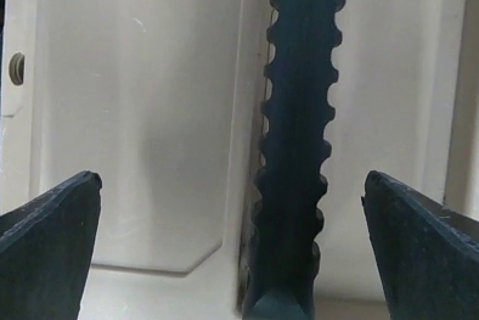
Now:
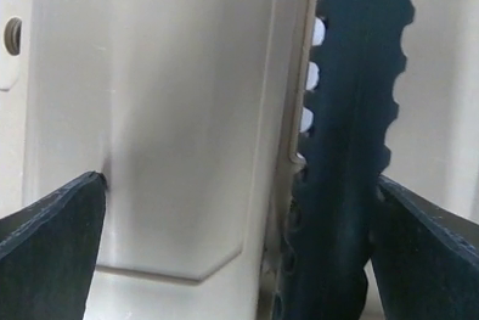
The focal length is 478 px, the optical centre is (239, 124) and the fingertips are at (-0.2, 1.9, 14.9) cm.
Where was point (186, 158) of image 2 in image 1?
[169, 166]
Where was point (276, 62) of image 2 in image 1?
[243, 79]
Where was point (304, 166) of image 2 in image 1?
[265, 162]
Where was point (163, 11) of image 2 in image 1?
[147, 42]
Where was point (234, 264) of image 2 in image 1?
[214, 257]
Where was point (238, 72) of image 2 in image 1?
[211, 91]
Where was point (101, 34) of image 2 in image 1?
[95, 64]
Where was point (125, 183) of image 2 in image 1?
[118, 190]
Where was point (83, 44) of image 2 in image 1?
[79, 73]
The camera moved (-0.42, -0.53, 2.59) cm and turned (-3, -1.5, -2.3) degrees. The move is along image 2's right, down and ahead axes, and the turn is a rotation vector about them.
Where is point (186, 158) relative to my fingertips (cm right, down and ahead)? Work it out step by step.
In image 1: (169, 166)
Lens distortion: small
With the camera's turn undone = (169, 166) rotated by (3, 1.5, 2.3) degrees = (181, 138)
Shift in y = 138 - 158 = -20 px
Pixels from centre = 138 - 124 = 14 px
Depth = (focal length * move down - pixels from centre * move ahead) / shift = (478 * (-0.53) - 14 * 2.59) / (-20) = (-253.34 - 36.26) / (-20) = -289.6 / (-20) = 14.5 cm
Right of the camera = (x - centre x) * depth / focal length = (186 - 239) * 14.5 / 478 = -1.6 cm
Down from the camera = (y - centre y) * depth / focal length = (158 - 124) * 14.5 / 478 = 1.0 cm
Offset = (right, down, depth) - fingertips = (-1.6, 1.0, 14.5) - (-0.2, 1.9, 14.9) = (-1.4, -0.9, -0.4) cm
Between the fingers? yes
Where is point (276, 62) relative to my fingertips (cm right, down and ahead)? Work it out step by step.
In image 1: (243, 79)
Lens distortion: small
With the camera's turn undone = (243, 79) rotated by (3, 1.5, 2.3) degrees = (258, 54)
Shift in x = 258 - 276 = -18 px
Pixels from centre = 258 - 239 = 19 px
Depth = (focal length * move right - pixels from centre * move ahead) / shift = (478 * (-0.42) - 19 * 2.59) / (-18) = (-200.76 - 49.21) / (-18) = -249.97 / (-18) = 13.9 cm
Right of the camera = (x - centre x) * depth / focal length = (276 - 239) * 13.9 / 478 = 1.1 cm
Down from the camera = (y - centre y) * depth / focal length = (62 - 124) * 13.9 / 478 = -1.8 cm
Offset = (right, down, depth) - fingertips = (1.1, -1.8, 13.9) - (-0.2, 1.9, 14.9) = (1.3, -3.7, -1.0) cm
Between the fingers? no
